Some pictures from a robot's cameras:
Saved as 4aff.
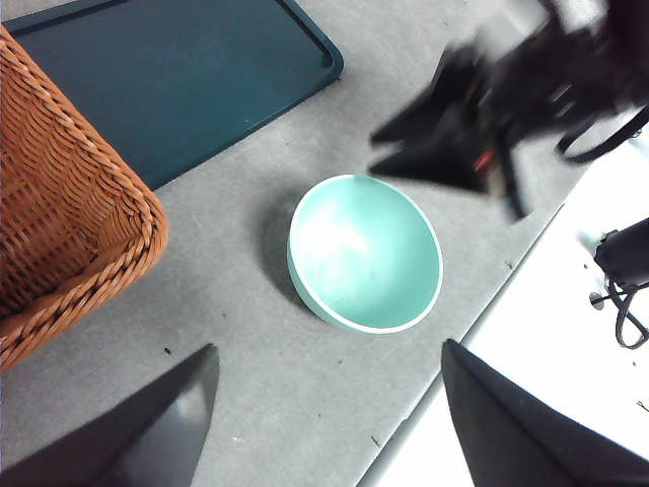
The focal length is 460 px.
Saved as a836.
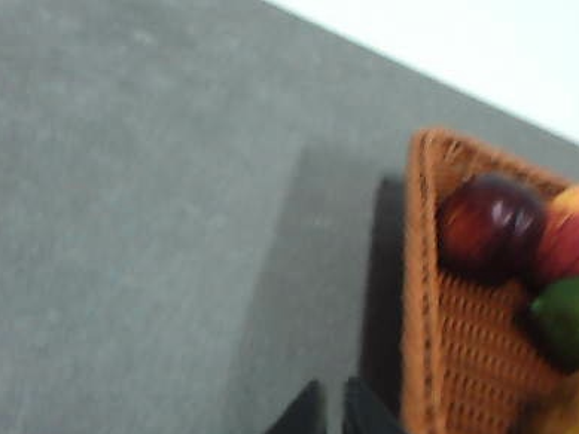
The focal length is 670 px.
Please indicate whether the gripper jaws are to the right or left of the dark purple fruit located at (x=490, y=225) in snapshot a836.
left
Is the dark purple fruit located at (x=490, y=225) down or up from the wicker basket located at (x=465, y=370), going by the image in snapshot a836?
up
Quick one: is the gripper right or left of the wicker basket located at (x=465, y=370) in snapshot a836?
left
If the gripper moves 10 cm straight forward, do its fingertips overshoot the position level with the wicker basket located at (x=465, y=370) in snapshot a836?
No
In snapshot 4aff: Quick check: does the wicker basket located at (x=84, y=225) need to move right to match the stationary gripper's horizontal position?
Yes
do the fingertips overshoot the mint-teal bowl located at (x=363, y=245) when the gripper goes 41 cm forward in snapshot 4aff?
Yes
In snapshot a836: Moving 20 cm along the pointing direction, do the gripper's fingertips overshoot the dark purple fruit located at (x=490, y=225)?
No
